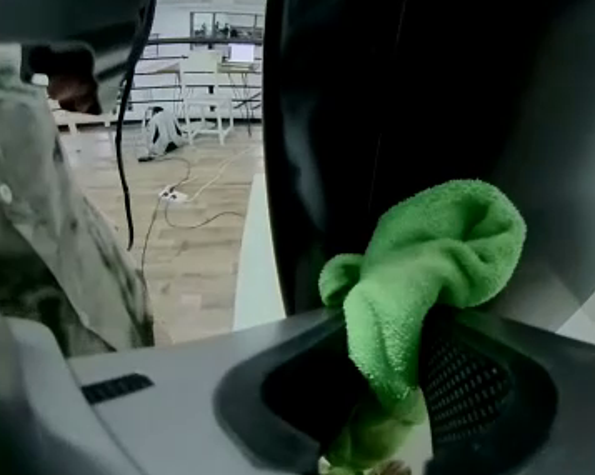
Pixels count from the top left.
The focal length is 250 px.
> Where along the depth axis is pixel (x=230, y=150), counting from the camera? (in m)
2.522 m
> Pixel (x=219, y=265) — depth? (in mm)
1476 mm
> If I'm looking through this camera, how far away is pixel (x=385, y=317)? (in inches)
3.3 in
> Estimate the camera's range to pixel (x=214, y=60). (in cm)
225.1 cm
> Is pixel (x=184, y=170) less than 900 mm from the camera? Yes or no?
no
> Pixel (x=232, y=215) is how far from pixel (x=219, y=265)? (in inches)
16.9 in
